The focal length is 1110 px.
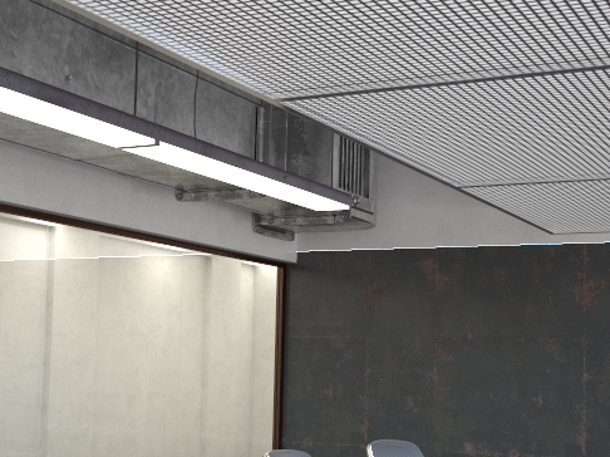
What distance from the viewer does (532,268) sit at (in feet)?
28.7

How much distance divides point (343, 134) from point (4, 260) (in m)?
3.47

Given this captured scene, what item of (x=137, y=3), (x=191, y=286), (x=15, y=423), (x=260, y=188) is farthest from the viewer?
(x=191, y=286)

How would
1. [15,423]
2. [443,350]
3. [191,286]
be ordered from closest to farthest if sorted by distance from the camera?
1. [15,423]
2. [191,286]
3. [443,350]

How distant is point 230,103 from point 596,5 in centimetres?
460

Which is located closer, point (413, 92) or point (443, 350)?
point (413, 92)

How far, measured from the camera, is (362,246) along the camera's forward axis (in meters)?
9.44

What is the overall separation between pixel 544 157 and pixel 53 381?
392 centimetres

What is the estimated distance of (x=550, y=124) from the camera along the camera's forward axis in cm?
361

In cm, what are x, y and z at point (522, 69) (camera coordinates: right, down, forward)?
(57, -41, 294)

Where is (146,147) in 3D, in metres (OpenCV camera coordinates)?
(-0.69, -0.35, 4.83)

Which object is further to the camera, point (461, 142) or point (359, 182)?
point (359, 182)

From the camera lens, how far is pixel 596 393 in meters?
8.41

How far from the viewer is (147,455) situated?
7.81m

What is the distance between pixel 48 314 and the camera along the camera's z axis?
22.7 feet

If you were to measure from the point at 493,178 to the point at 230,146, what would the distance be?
262 cm

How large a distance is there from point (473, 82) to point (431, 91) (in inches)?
8.2

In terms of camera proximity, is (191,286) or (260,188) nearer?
(260,188)

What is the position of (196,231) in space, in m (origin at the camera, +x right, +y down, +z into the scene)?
(-0.81, 0.02, 8.27)

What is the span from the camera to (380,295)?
9305mm

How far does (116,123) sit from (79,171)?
2642 mm

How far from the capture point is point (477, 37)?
8.85 feet

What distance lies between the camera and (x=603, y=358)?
27.6 ft
